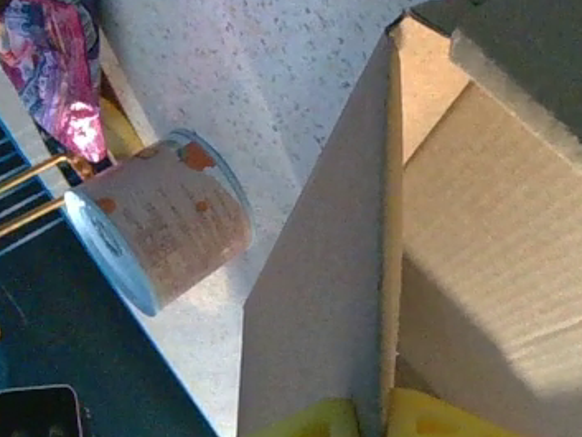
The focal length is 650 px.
Going by depth from the camera, is the small can at x=155, y=220 the nearer one relative to the spot at pixel x=353, y=197? -> Nope
what is distance of the upright panel at x=320, y=284 to the camera
[centimeters] -> 12.2
Q: distance between the spot at pixel x=40, y=348 and the purple packet at x=23, y=4? [centimeters] -> 53.9
Please tell me the depth of the purple packet at x=23, y=4 as seen from the camera. [centimeters] -> 30.3
What's the depth of the spot at pixel x=206, y=381 in this frame? [centimeters] -> 63.5
